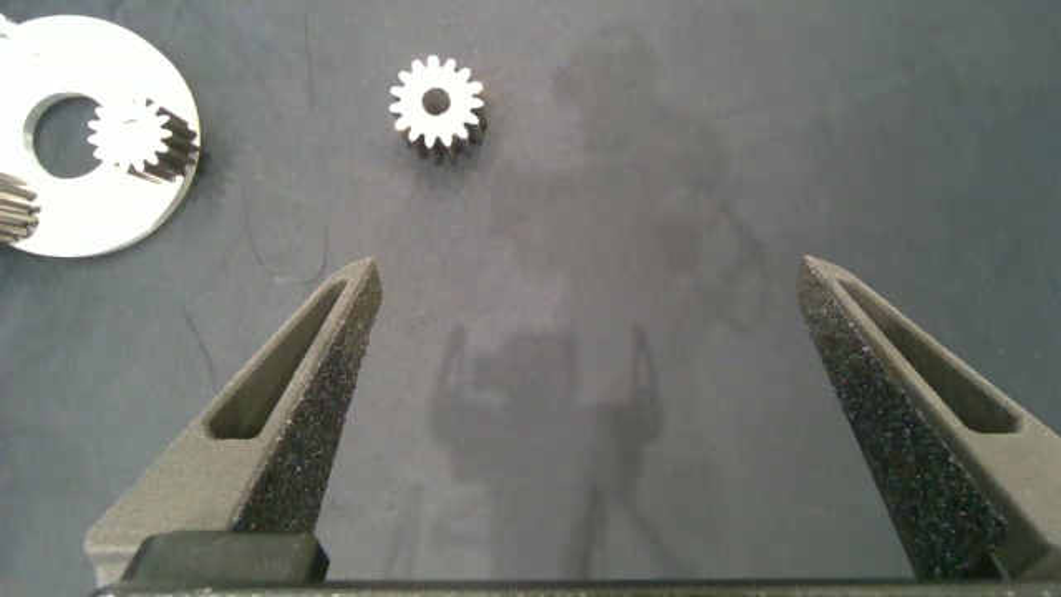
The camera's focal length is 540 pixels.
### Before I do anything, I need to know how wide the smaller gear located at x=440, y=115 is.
4.6 centimetres.

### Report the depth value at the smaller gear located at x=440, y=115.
28.6 centimetres.

